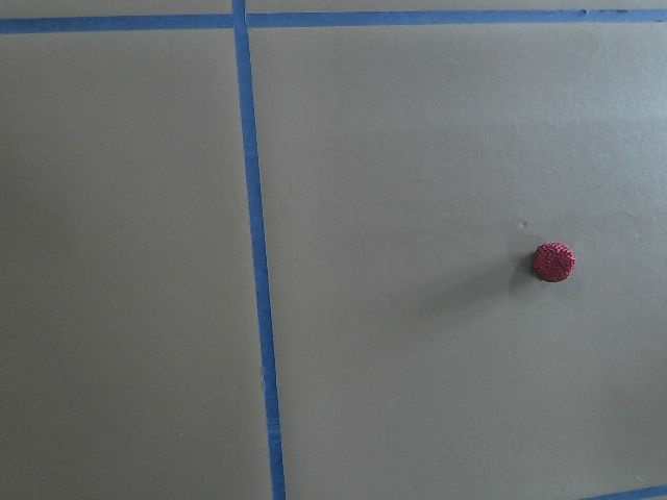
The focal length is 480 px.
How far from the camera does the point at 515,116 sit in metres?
0.370

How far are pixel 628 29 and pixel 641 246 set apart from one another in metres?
0.172

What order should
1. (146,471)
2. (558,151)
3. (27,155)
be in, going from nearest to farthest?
(27,155) < (146,471) < (558,151)

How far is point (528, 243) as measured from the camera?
1.240 ft

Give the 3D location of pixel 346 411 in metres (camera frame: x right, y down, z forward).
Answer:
(0.009, 0.120, 0.365)

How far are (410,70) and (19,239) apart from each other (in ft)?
0.976

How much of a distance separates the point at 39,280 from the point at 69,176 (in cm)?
7.4

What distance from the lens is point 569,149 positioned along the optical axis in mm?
378

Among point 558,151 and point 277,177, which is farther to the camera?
point 558,151

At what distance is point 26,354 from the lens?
0.331 meters

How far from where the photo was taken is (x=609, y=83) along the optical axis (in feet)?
1.245

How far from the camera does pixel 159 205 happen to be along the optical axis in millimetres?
337

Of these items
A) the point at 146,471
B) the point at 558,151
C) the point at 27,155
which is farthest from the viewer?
the point at 558,151

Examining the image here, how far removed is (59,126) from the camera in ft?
1.067

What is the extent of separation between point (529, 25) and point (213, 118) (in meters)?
0.248

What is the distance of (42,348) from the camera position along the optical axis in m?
0.332

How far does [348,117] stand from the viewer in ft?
1.155

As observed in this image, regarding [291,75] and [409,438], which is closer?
[291,75]

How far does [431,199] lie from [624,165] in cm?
16.2

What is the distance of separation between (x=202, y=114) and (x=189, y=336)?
6.19 inches

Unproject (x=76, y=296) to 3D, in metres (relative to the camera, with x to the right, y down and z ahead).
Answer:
(-0.177, 0.030, 0.333)

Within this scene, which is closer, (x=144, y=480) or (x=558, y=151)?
(x=144, y=480)

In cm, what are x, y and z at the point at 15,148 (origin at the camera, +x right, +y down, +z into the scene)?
(-21.3, -7.0, 32.2)
